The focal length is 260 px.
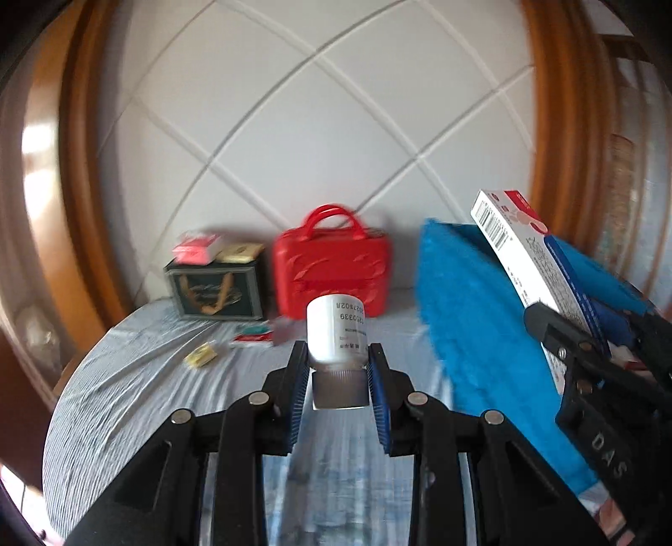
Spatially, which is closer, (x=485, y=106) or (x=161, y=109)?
(x=161, y=109)

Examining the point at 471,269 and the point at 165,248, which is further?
the point at 165,248

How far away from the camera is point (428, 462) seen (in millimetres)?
51

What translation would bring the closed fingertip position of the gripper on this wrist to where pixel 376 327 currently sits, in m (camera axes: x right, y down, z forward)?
(0.107, 0.082, 0.546)

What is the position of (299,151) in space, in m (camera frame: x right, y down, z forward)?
(-0.098, -0.357, 0.629)

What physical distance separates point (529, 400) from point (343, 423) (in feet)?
1.071

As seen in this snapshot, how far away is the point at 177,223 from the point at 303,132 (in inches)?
18.28

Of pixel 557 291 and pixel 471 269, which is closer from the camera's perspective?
pixel 557 291

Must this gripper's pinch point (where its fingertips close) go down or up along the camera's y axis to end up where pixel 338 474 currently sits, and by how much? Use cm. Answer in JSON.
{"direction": "down", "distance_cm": 27.7}

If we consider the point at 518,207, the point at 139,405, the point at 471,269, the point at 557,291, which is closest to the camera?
the point at 557,291

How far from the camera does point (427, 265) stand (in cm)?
53.1

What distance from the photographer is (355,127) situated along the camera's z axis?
60.7 centimetres

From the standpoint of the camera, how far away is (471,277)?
35.6cm

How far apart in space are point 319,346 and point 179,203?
768mm

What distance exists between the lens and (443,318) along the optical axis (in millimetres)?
453

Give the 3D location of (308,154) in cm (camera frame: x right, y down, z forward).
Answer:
(-7.3, -35.0, 63.5)

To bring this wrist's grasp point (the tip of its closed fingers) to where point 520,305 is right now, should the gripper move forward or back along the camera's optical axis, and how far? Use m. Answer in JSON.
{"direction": "forward", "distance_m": 0.119}

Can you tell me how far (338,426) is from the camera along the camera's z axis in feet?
1.386

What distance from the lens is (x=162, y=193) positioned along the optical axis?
62.5 cm

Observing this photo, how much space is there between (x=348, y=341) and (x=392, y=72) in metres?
0.760

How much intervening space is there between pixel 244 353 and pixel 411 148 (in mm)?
711

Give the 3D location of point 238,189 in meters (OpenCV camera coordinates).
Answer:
(-0.276, -0.268, 0.658)

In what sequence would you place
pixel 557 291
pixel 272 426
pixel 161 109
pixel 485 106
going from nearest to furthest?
pixel 272 426 < pixel 557 291 < pixel 161 109 < pixel 485 106

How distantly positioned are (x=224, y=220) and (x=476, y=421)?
0.770 metres

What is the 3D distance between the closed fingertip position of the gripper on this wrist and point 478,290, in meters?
0.293

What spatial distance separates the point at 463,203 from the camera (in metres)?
0.731

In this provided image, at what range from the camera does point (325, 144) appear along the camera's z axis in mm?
625
